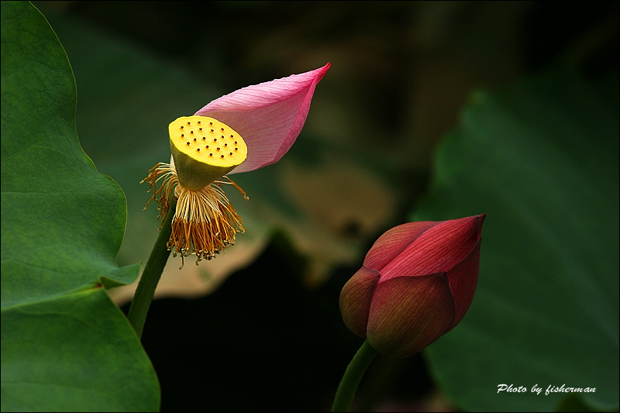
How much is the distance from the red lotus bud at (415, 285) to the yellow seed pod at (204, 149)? ~0.116 m
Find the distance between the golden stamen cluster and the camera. 0.454 m from the camera.
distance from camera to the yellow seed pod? Around 0.437 m.
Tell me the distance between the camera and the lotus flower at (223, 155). The camera is 0.439 m from the lotus flower at (223, 155).
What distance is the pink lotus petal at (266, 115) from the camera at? 0.462 m or so.
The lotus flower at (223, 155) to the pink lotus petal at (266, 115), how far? Approximately 0.035 m.
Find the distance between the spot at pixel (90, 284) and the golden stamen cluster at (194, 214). The distance is about 0.057 m.
